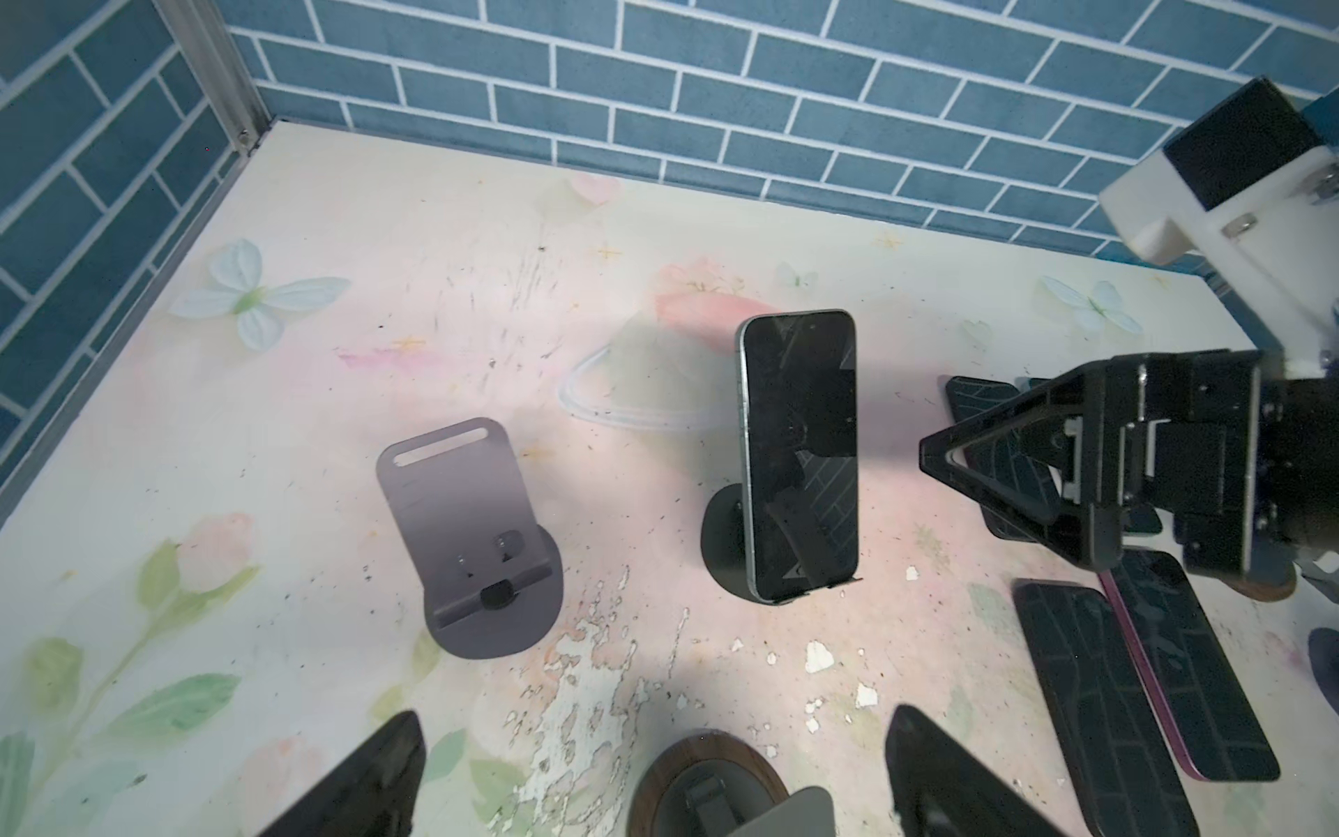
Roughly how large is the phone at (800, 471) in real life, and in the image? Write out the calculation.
Real size ~ 14.6 cm
Endpoints: (795, 313), (804, 593)
Apparent size = sqrt((804 - 795)**2 + (593 - 313)**2) = 280 px
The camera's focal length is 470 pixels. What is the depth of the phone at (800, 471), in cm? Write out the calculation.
Distance from the camera = focal length * real size / apparent size = 470 * 14.6 / 280 = 24.5 cm
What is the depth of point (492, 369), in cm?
37.5
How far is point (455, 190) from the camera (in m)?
0.467
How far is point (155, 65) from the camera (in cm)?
41.3
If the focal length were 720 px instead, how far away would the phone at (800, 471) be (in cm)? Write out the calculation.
Distance from the camera = focal length * real size / apparent size = 720 * 14.6 / 280 = 37.5 cm
